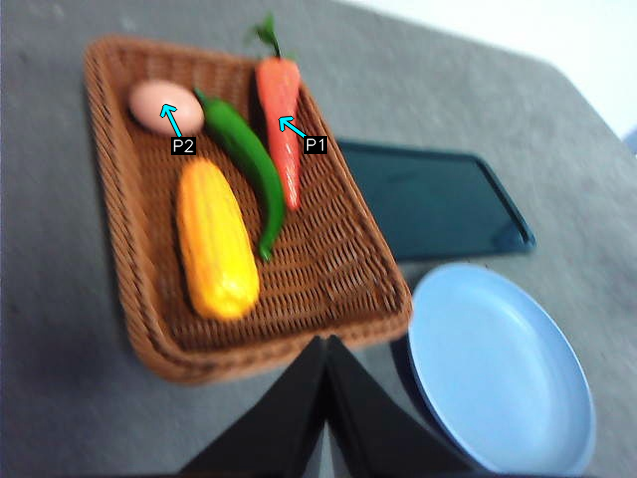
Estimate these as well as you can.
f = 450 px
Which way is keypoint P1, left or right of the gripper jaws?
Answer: left
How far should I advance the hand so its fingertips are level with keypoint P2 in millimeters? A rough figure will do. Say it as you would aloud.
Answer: three hundred millimetres
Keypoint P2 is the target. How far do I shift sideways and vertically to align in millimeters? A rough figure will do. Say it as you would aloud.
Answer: left: one hundred thirty-nine millimetres, then up: forty-one millimetres
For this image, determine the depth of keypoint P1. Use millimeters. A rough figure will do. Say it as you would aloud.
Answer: four hundred twenty-four millimetres
